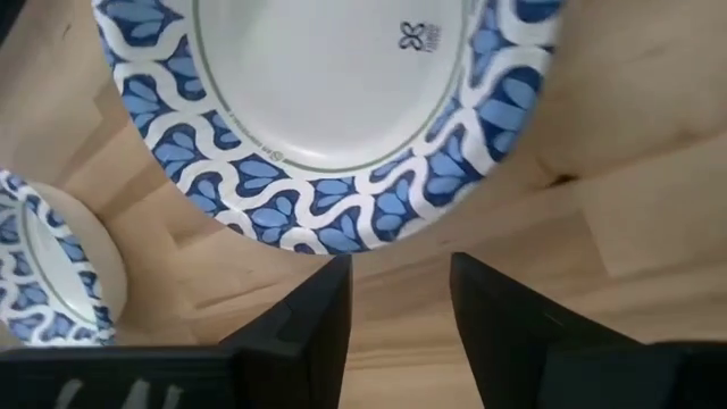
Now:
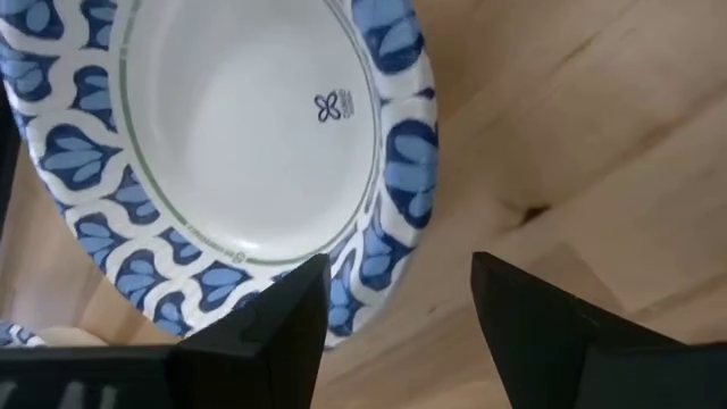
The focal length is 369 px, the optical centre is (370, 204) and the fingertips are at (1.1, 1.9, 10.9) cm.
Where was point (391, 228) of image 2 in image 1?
[473, 156]
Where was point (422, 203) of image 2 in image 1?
[508, 142]
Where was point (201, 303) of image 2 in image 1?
[238, 188]
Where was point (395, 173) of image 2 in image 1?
[495, 110]
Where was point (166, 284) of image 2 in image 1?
[205, 163]
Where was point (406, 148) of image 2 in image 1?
[513, 90]
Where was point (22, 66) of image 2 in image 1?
out of view
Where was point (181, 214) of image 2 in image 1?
[225, 100]
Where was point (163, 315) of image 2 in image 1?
[199, 190]
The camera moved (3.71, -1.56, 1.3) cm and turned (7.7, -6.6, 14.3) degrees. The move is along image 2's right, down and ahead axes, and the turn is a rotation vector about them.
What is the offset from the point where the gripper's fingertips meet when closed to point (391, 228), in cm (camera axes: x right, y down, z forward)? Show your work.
Same point in image 1: (473, 156)
Lens distortion: small
Corrected for the turn = (473, 156) rotated by (-7.7, 6.6, -14.3) degrees = (509, 175)
Shift in x = 509 - 391 = 118 px
Pixels from centre = 509 - 370 = 139 px
Depth = (focal length * move right - pixels from centre * move ahead) / shift = (369 * 3.71 - 139 * 1.3) / 118 = (1368.99 - 180.7) / 118 = 1188.29 / 118 = 10.1 cm
Right of the camera = (x - centre x) * depth / focal length = (391 - 370) * 10.1 / 369 = 0.6 cm
Down from the camera = (y - centre y) * depth / focal length = (228 - 204) * 10.1 / 369 = 0.7 cm
From the fingertips = (right, down, depth) - fingertips = (0.6, 0.7, 10.1) - (1.1, 1.9, 10.9) = (-0.5, -1.2, -0.8) cm
Between the fingers? maybe
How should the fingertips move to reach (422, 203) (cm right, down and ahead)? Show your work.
Same point in image 1: (508, 142)
Lens distortion: small
Corrected for the turn = (508, 142) rotated by (-7.7, 6.6, -14.3) degrees = (541, 152)
Shift in x = 541 - 422 = 119 px
Pixels from centre = 541 - 370 = 171 px
Depth = (focal length * move right - pixels from centre * move ahead) / shift = (369 * 3.71 - 171 * 1.3) / 119 = (1368.99 - 222.3) / 119 = 1146.69 / 119 = 9.6 cm
Right of the camera = (x - centre x) * depth / focal length = (422 - 370) * 9.6 / 369 = 1.4 cm
Down from the camera = (y - centre y) * depth / focal length = (203 - 204) * 9.6 / 369 = 0.0 cm
From the fingertips = (right, down, depth) - fingertips = (1.4, 0.0, 9.6) - (1.1, 1.9, 10.9) = (0.3, -1.9, -1.3) cm
Between the fingers? no
